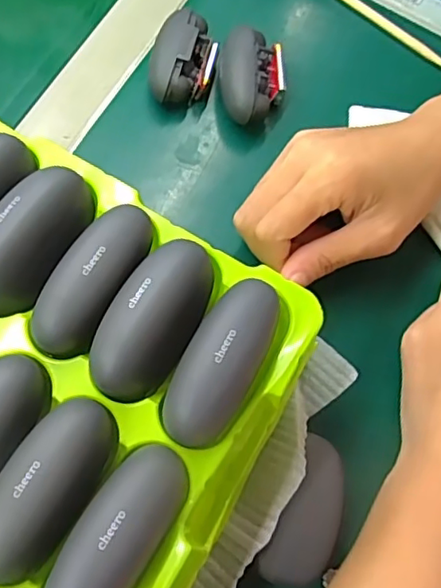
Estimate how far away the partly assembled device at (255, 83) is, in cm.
35.3
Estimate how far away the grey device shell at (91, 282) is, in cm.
22.2
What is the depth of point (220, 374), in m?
0.200
